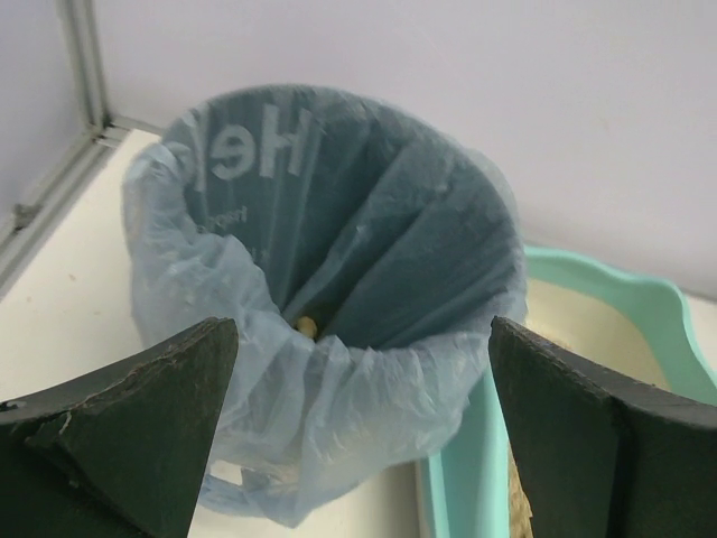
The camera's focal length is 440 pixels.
lined bin visible = Yep.
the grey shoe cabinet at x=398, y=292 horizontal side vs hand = Not in this picture.
